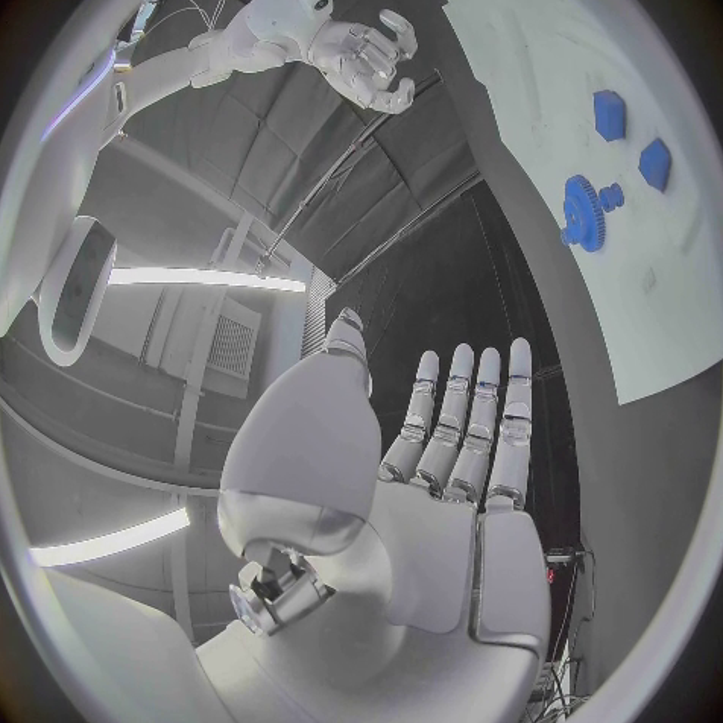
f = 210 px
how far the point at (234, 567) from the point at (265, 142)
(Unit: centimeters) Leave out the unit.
243.0
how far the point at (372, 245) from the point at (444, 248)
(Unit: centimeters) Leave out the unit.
51.4
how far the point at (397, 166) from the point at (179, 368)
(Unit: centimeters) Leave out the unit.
213.6
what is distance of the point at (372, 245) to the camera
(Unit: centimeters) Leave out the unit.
124.8
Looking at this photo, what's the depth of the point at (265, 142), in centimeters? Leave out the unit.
76.7
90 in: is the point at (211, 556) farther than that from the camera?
no
